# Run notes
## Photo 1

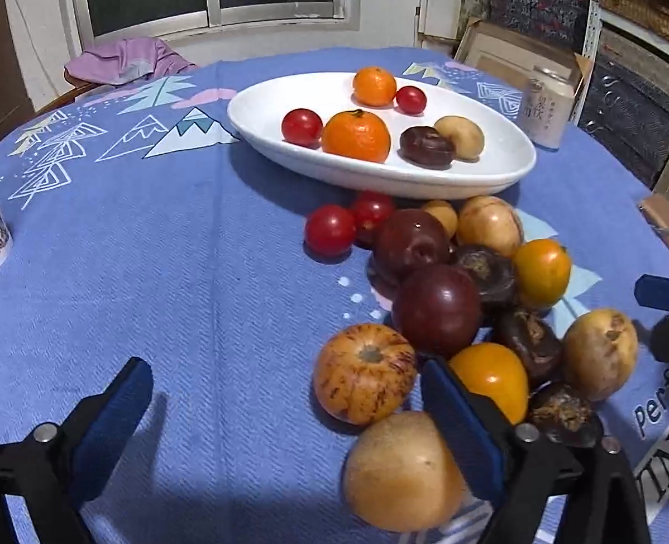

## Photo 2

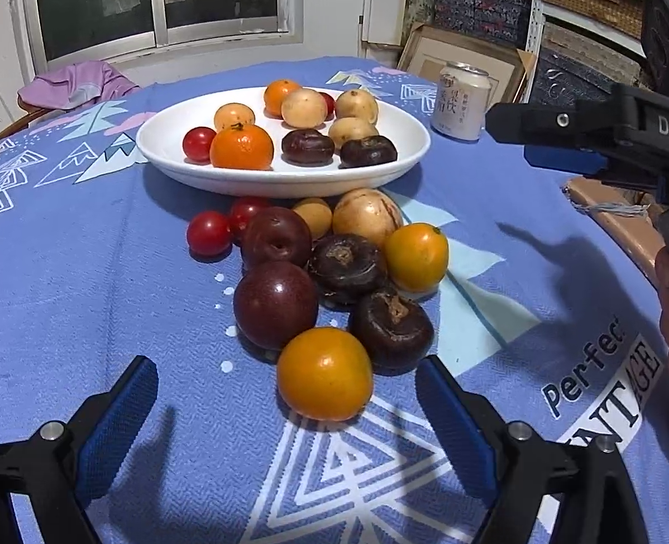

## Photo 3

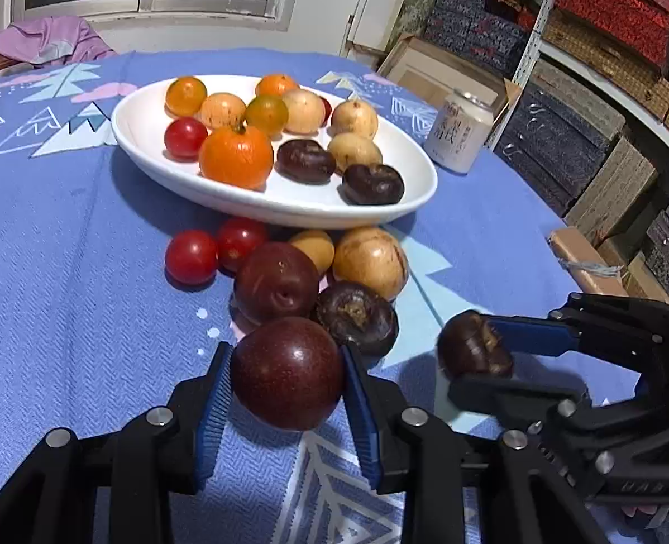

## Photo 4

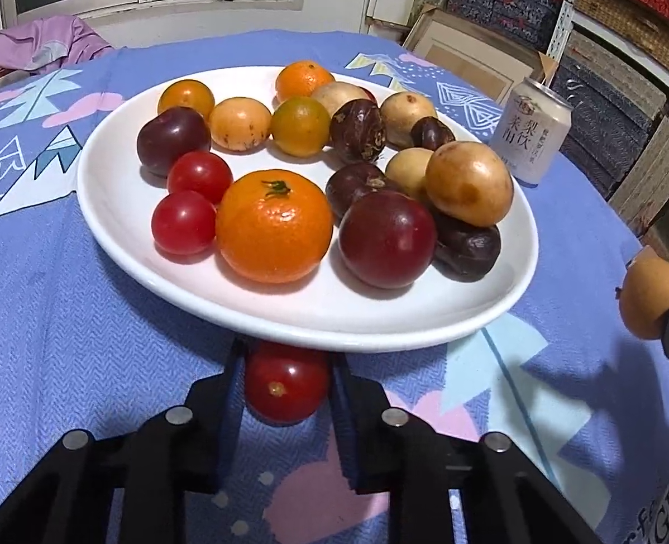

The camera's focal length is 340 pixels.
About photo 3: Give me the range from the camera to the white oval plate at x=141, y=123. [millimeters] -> 214 millimeters.
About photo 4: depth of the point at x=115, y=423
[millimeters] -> 96 millimeters.
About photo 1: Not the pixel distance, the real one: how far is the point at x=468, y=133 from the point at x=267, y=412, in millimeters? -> 242 millimeters.
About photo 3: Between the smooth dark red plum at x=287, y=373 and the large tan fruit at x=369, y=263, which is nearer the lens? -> The smooth dark red plum.
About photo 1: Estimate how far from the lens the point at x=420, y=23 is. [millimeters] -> 1220 millimeters.
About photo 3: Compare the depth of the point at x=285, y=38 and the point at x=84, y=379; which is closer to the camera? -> The point at x=84, y=379.
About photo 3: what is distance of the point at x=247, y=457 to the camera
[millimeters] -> 119 millimeters.
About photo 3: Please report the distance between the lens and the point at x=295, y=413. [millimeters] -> 101 millimeters.
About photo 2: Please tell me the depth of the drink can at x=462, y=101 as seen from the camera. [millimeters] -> 341 millimeters.
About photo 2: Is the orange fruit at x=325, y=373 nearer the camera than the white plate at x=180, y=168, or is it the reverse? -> The orange fruit.
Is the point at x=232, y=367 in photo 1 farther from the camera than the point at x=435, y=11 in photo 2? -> No.
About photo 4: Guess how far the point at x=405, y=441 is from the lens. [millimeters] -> 73 millimeters.
